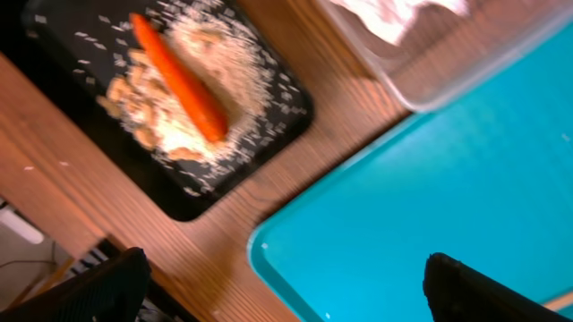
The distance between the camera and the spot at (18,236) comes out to 55 in.
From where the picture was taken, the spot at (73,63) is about 11 in away.
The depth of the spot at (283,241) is 13 in.
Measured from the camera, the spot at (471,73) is 11 in away.
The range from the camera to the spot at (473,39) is 10 in.
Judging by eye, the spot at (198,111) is 10 in from the camera.
